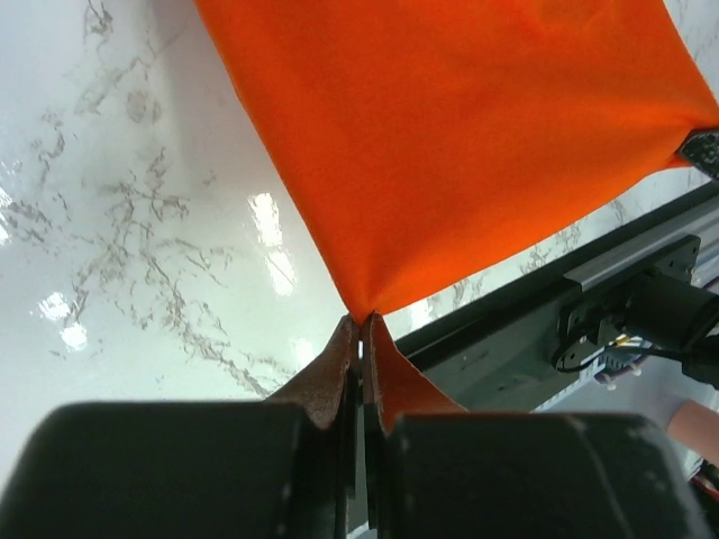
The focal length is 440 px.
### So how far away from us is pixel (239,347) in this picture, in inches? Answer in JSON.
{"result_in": 9}

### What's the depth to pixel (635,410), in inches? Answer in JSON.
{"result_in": 22}

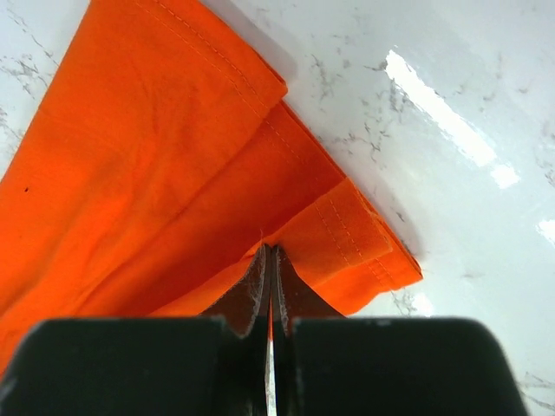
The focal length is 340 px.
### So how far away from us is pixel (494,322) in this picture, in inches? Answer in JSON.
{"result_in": 8}

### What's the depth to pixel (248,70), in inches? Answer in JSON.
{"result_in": 6}

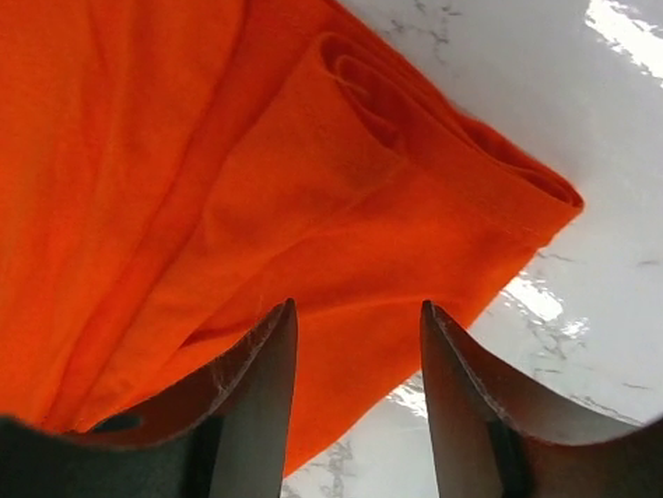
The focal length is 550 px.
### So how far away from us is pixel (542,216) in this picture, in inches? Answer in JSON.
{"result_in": 6}

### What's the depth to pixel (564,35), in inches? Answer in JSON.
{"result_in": 6}

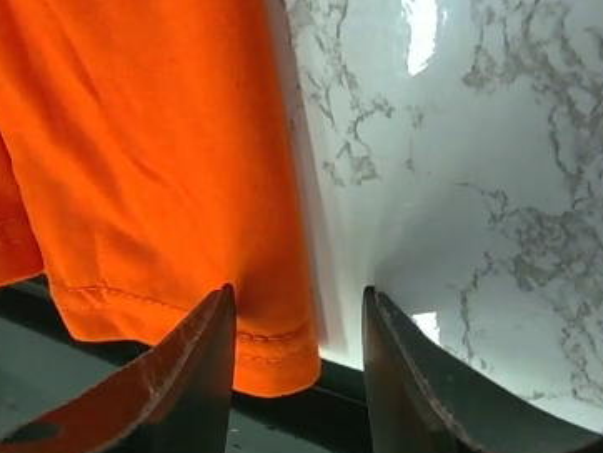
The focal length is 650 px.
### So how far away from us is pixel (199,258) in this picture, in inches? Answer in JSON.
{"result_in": 6}

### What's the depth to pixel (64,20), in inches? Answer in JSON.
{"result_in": 6}

